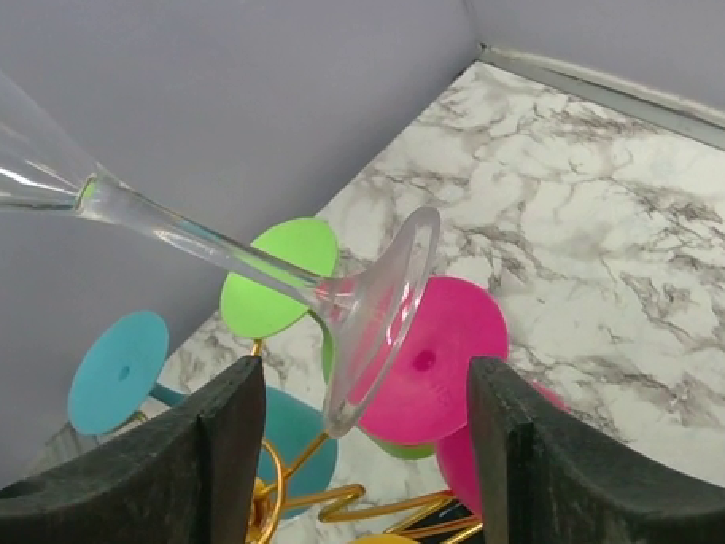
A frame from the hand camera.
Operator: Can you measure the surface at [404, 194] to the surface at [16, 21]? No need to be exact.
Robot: 45 centimetres.
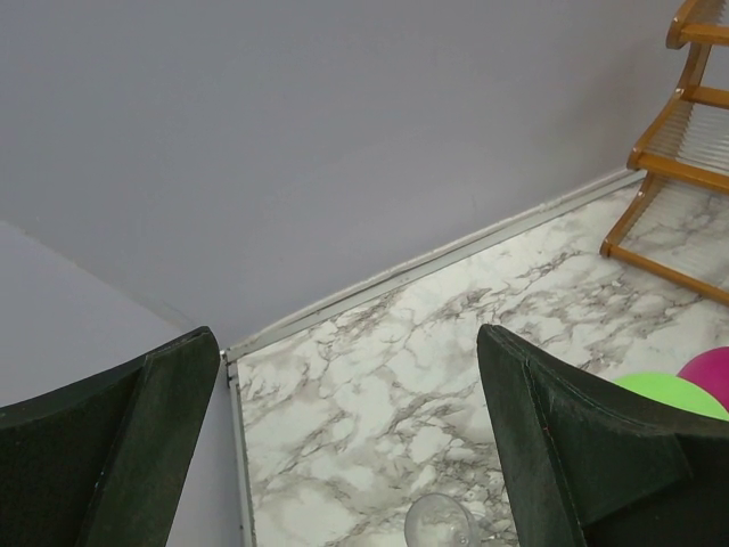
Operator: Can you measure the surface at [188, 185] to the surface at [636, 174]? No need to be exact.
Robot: 67 centimetres.
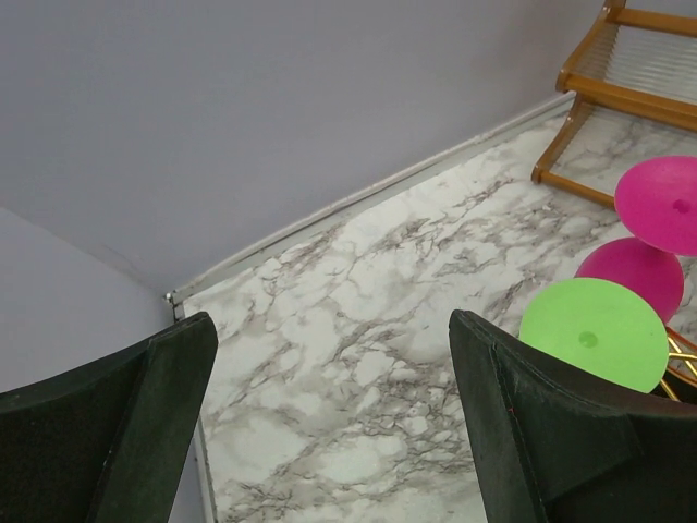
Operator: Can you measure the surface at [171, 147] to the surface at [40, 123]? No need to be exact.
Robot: 14 centimetres.
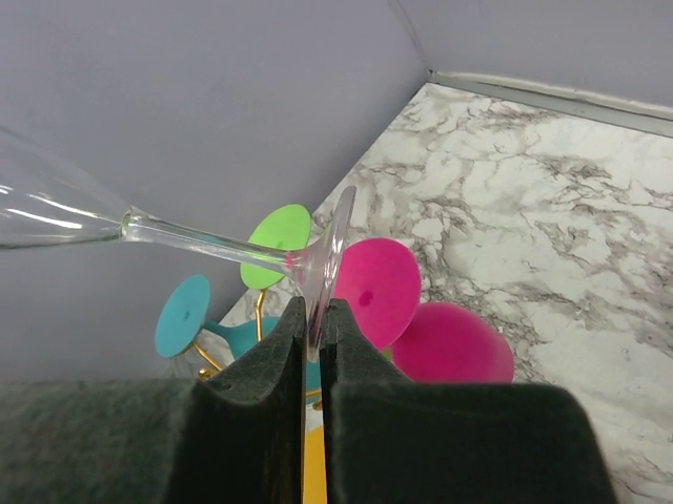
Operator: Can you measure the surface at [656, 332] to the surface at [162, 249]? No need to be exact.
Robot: 75 centimetres.
